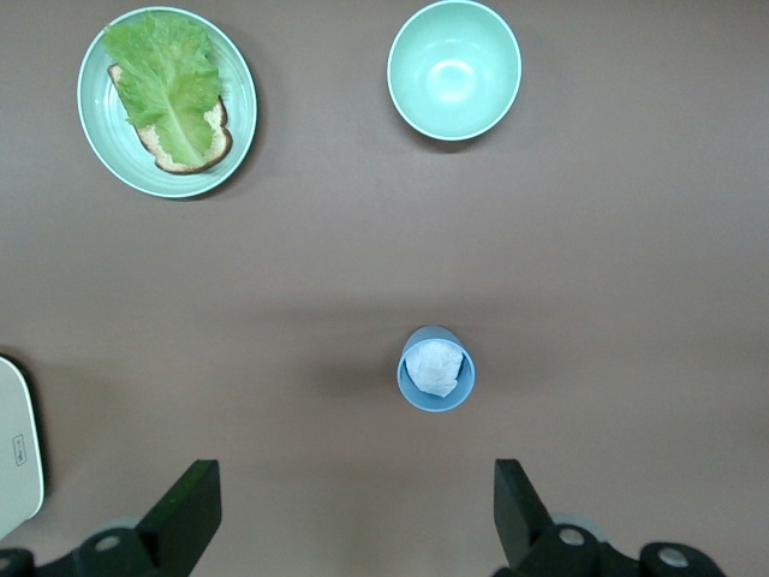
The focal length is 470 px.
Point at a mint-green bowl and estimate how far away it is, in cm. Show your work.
Pixel: (454, 54)
Edge pixels: (387, 70), (520, 70)
Span in pixels = 520 - 387 = 133 px
True span: about 13.7 cm
Depth = focal length * true span / span in pixels = 470 * 13.7 / 133 = 48.4 cm
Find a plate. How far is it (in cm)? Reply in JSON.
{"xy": [113, 138], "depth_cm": 53.2}
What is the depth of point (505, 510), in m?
0.135
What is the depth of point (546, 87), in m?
0.519
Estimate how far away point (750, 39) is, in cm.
50.4
